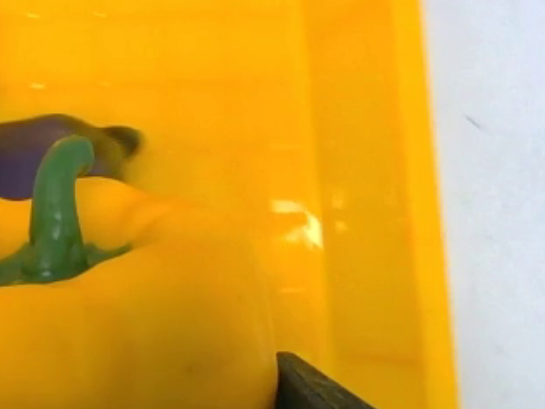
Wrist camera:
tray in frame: yes
